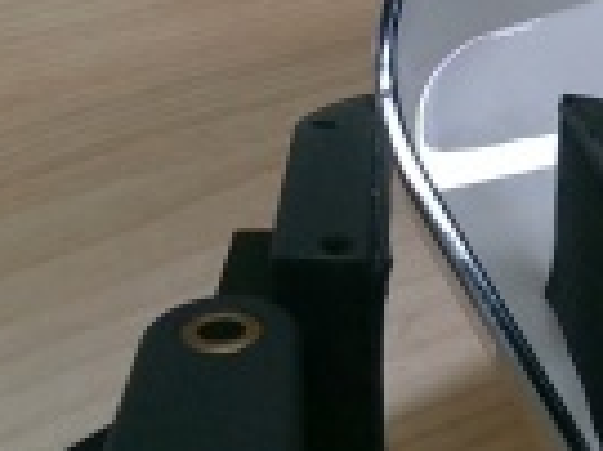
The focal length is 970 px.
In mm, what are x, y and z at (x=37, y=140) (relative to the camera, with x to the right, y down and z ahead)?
(-55, -18, 208)

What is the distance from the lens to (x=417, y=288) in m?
0.20

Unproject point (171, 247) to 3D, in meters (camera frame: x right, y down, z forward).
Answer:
(-0.026, 0.004, 0.200)

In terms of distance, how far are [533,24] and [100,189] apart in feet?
0.32

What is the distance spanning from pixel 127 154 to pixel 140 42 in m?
0.03

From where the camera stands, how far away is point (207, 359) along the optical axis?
0.225 ft

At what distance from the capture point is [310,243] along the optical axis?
3.04 inches

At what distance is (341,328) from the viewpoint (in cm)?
7.6

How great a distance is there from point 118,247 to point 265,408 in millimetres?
138

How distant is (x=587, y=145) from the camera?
8.6 centimetres

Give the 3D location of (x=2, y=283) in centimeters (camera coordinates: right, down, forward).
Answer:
(-5.6, 1.0, 19.1)

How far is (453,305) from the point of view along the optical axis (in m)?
0.20

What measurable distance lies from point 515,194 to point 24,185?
0.367 ft

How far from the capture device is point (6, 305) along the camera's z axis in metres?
0.19

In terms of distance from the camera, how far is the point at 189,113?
217mm

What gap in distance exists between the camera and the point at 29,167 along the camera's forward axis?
0.20 metres

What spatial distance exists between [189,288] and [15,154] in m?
0.05
